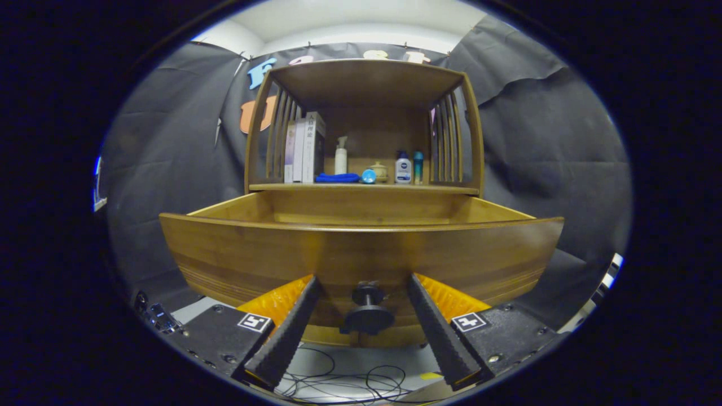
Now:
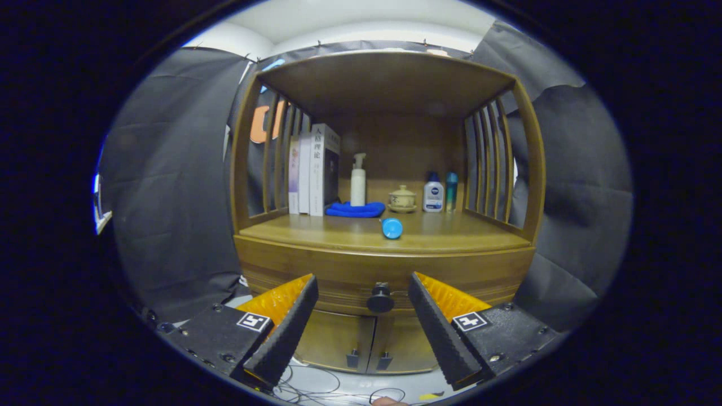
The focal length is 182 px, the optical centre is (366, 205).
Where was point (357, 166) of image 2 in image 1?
[340, 146]
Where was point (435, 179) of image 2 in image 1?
[404, 156]
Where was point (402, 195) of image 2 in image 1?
[377, 167]
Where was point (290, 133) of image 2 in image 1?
[287, 119]
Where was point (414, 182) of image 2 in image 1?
[386, 159]
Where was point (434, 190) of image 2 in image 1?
[403, 165]
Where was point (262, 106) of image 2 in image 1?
[250, 101]
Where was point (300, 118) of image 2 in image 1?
[294, 108]
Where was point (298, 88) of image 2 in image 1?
[295, 85]
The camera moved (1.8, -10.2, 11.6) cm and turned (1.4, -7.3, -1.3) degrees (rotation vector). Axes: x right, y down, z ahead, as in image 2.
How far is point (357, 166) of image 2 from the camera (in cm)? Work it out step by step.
Match in image 1: (340, 146)
Lens distortion: too large to triangulate
Depth ≈ 54.8 cm
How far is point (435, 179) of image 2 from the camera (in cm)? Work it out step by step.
Match in image 1: (404, 156)
Lens distortion: too large to triangulate
Depth ≈ 52.6 cm
